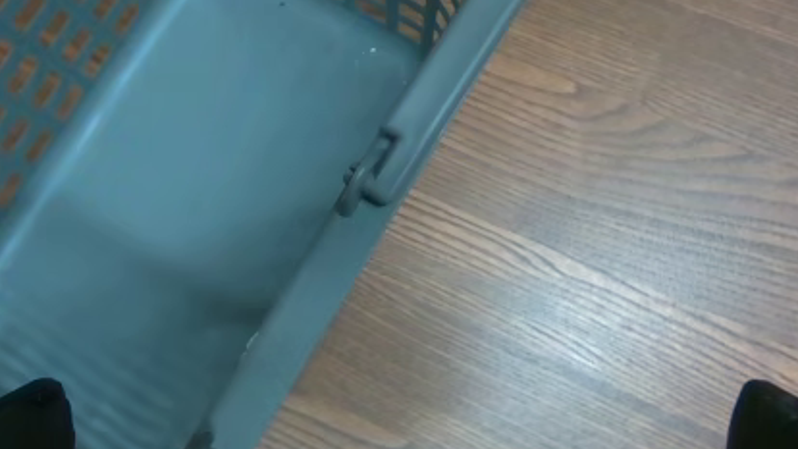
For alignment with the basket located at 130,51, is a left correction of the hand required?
Yes.

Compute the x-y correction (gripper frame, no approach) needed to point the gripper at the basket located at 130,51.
Left 19.5 centimeters / down 3.7 centimeters.

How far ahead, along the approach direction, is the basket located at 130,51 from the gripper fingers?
39.7 centimeters.

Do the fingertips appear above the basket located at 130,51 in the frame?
No.

